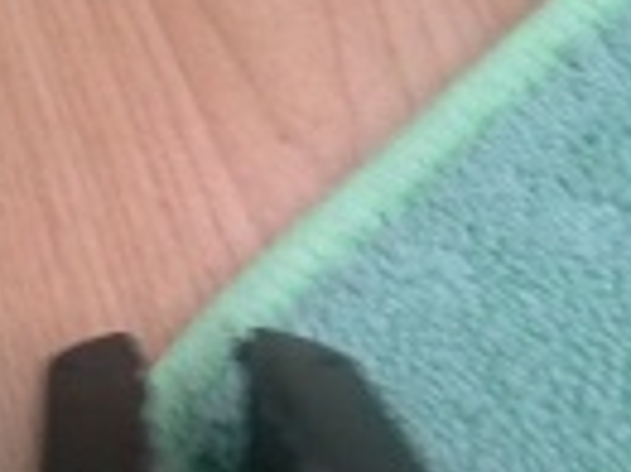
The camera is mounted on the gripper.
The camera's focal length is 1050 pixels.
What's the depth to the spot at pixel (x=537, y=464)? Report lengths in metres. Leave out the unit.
0.098
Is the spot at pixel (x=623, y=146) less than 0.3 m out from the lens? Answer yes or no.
yes
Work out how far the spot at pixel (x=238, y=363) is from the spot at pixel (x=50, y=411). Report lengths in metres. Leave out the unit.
0.021
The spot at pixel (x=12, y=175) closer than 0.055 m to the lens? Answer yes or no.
no
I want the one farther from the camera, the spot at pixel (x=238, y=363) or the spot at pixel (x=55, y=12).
spot at pixel (x=55, y=12)
